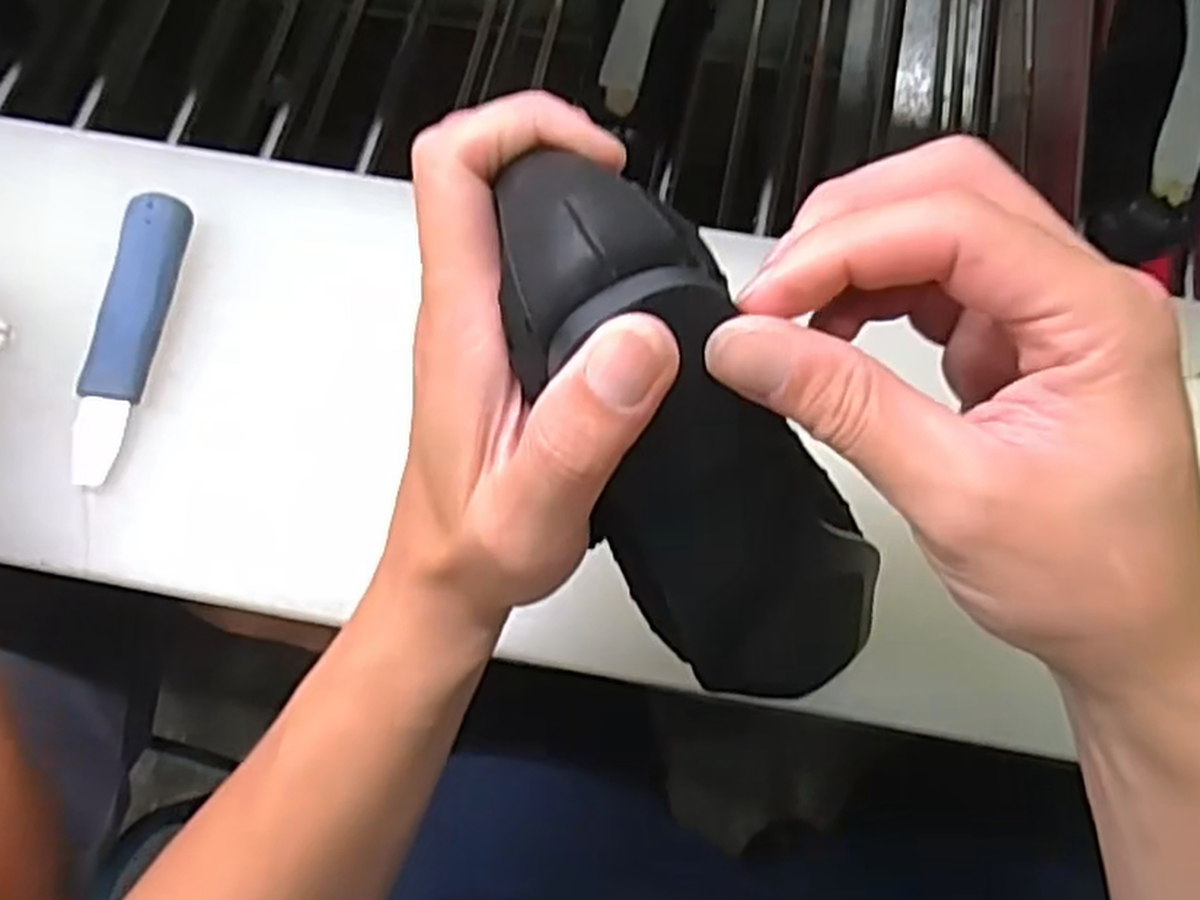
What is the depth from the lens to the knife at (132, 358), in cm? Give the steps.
Opposite edges: (165, 194), (84, 490)
True size across the view ≈ 15.7 cm
Size in pixels = √((165 - 84)² + (490 - 194)²) = 307 px
Focal length ≈ 920 px
Depth = focal length × true size / size in pixels = 920 × 15.7 / 307 = 47.0 cm
